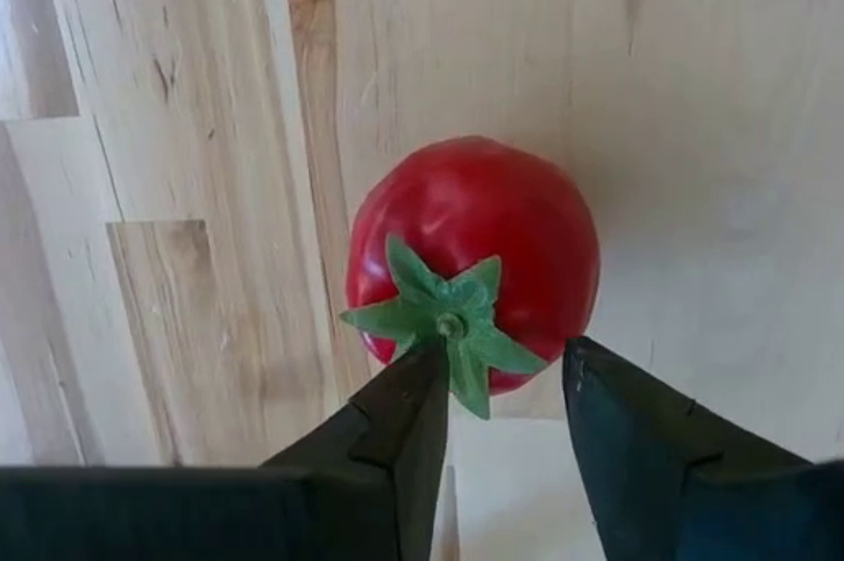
Question: Distance and direction, both horizontal and vertical, from the gripper's aim to the tomato, in cm?
Answer: left: 0.7 / up: 2.9

Question: Along the direction of approach, how far does the tomato lie ahead of the tips, in cm?
Answer: 2.0

